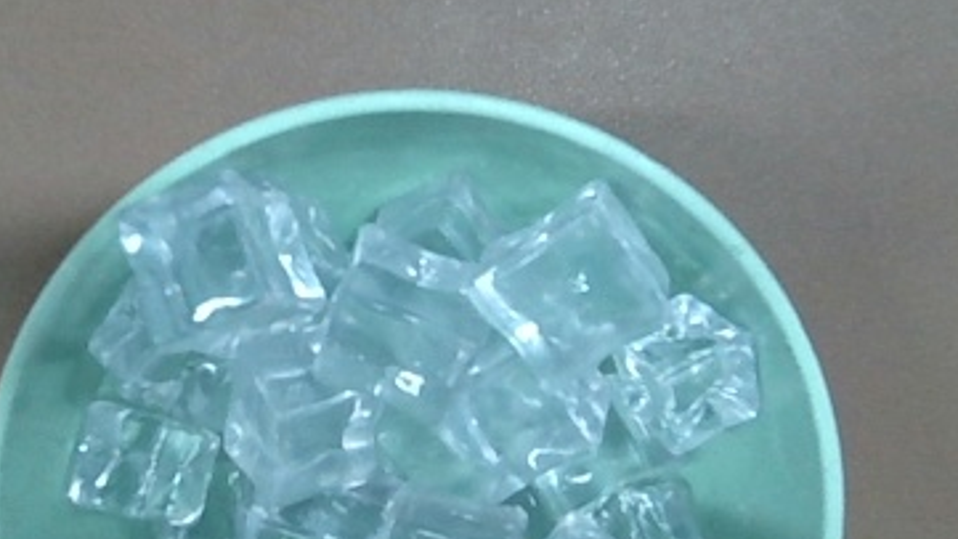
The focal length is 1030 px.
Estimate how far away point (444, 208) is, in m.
0.16
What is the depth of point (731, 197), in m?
0.21
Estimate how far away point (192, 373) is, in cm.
17.0
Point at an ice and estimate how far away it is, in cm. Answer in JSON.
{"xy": [685, 381], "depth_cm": 17.0}
